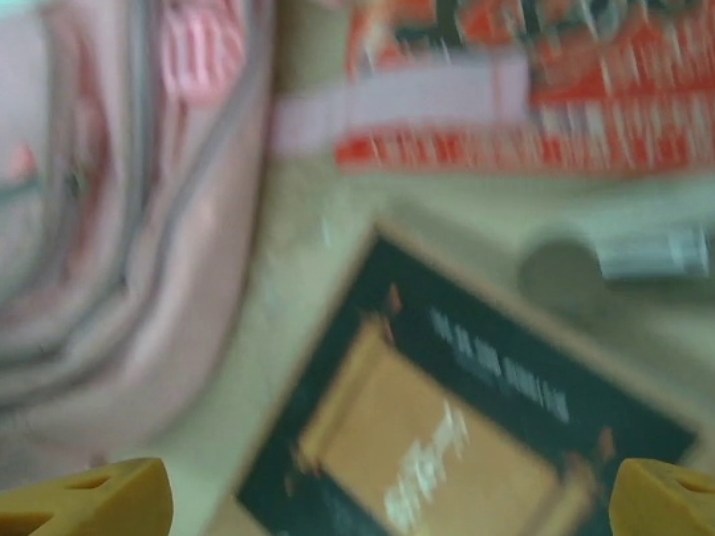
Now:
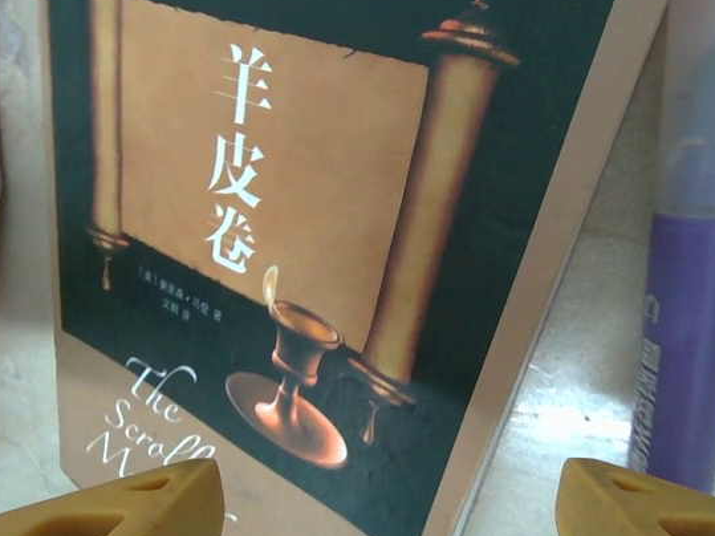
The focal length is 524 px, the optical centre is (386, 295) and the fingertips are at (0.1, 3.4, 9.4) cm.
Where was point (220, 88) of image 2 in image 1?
[429, 416]
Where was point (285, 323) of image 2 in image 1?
out of view
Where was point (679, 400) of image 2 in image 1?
out of view
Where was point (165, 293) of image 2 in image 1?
[338, 519]
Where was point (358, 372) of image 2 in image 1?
out of view
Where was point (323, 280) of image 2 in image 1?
out of view
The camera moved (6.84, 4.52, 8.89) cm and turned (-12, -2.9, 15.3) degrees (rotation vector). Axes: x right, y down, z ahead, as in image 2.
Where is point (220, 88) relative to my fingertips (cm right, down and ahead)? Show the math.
In image 1: (429, 416)
Lens distortion: small
With the camera's turn undone = (429, 416) rotated by (12, 2.9, -15.3) degrees = (470, 287)
Parallax in x = 470 - 220 = 250 px
Pixels from centre = 470 - 386 = 84 px
Depth = (focal length * move right - pixels from centre * move ahead) / parallax = (524 * 6.84 - 84 * 8.89) / 250 = (3584.16 - 746.76) / 250 = 2837.4 / 250 = 11.3 cm
Right of the camera = (x - centre x) * depth / focal length = (220 - 386) * 11.3 / 524 = -3.6 cm
Down from the camera = (y - centre y) * depth / focal length = (88 - 295) * 11.3 / 524 = -4.5 cm
Offset = (right, down, depth) - fingertips = (-3.6, -4.5, 11.3) - (0.1, 3.4, 9.4) = (-3.7, -7.9, 1.9) cm
If I closed now, would that point be between the fingertips? no
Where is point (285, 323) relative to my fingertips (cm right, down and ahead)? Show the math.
In image 1: out of view, so can't triangulate
Depth ~ 12.1 cm
Right of the camera = (x - centre x) * depth / focal length = (285 - 386) * 12.1 / 524 = -2.3 cm
Down from the camera = (y - centre y) * depth / focal length = (323 - 295) * 12.1 / 524 = 0.6 cm
Offset = (right, down, depth) - fingertips = (-2.3, 0.6, 12.1) - (0.1, 3.4, 9.4) = (-2.4, -2.8, 2.7) cm
If I closed now, would that point be between the fingertips? no
